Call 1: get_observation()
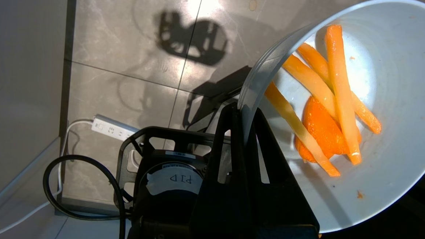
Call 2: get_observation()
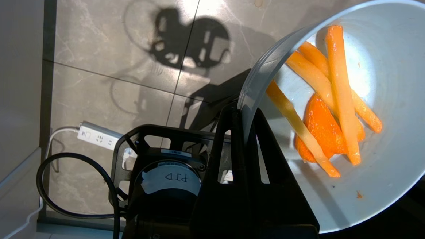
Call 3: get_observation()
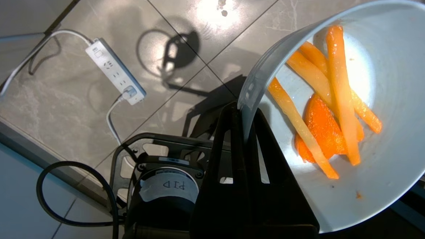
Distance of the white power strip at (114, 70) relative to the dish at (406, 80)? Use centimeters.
74.1
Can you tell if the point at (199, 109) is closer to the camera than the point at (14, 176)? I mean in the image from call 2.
no
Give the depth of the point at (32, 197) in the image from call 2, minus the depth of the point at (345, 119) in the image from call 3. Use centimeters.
64.1
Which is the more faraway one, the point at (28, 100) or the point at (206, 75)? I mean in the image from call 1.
point at (206, 75)
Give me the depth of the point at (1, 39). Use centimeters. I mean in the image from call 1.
46.4
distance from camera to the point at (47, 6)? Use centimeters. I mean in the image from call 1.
58.4
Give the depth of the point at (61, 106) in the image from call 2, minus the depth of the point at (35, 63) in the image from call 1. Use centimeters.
20.5
